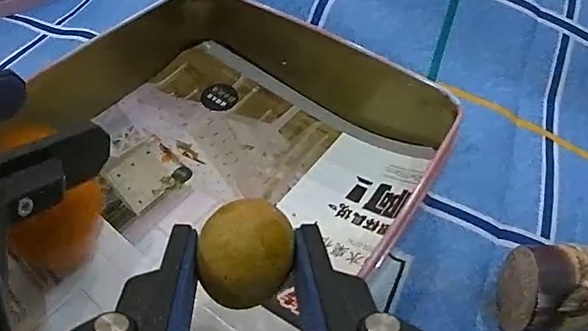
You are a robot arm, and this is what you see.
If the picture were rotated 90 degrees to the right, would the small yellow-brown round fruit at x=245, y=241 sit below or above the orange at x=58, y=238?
below
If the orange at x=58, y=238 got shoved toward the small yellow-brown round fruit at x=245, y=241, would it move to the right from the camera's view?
yes
